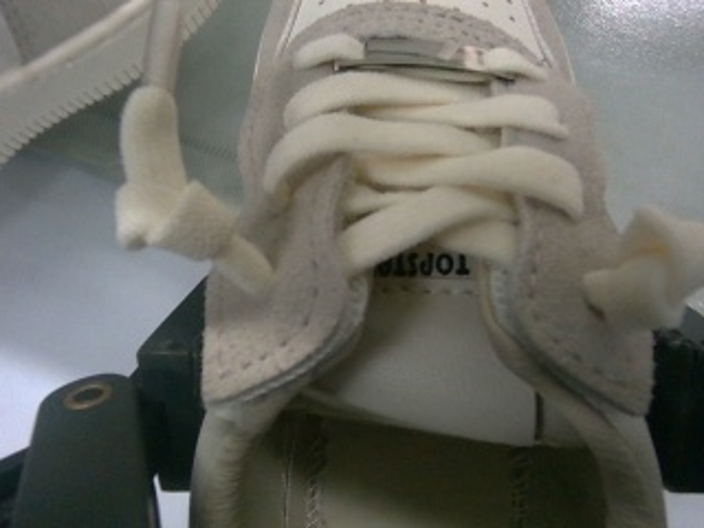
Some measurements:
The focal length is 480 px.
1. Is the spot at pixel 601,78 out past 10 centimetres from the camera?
Yep.
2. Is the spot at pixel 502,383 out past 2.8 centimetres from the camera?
Yep.
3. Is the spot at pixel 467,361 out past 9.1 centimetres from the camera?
Nope.
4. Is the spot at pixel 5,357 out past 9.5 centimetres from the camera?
Yep.
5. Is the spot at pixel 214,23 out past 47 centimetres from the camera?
Nope.
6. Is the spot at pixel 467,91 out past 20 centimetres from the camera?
Nope.
